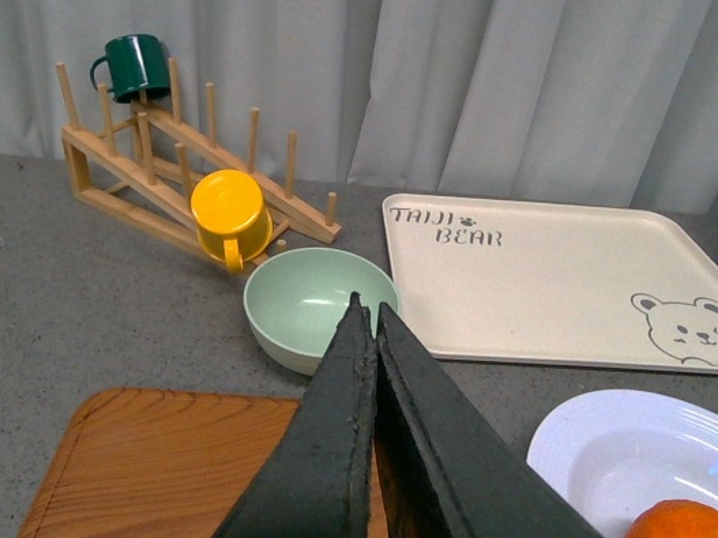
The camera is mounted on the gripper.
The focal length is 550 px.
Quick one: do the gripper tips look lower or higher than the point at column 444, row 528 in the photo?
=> higher
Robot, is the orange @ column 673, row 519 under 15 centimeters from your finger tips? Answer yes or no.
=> no
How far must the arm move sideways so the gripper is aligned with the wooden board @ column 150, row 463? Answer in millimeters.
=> left 123
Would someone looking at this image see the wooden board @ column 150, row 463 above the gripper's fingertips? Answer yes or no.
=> no
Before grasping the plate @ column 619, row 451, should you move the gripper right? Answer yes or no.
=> yes
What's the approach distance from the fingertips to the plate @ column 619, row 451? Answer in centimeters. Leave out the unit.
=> 18.6
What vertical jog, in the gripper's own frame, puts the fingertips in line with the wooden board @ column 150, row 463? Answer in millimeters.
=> down 270
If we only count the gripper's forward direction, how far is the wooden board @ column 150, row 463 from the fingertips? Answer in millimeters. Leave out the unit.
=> 164
